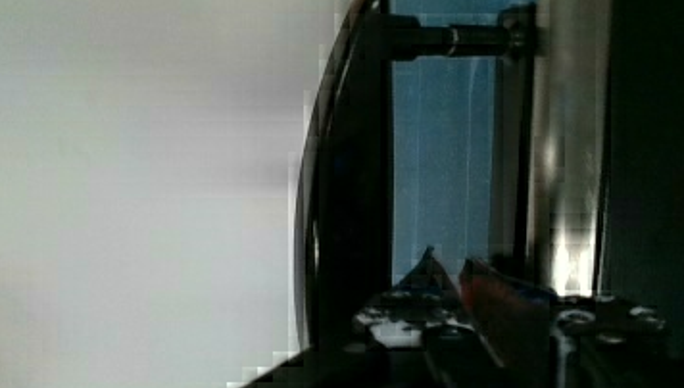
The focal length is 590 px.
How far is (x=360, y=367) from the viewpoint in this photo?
0.105 meters

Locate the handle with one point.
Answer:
(348, 173)

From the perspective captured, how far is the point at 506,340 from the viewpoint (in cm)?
14.4

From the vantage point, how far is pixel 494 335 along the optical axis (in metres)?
0.151

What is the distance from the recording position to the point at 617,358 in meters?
0.107

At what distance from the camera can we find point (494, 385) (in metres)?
0.088

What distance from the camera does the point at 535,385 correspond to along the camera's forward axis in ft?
0.419

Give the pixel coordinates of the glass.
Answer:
(439, 145)

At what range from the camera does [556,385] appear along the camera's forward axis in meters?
0.122
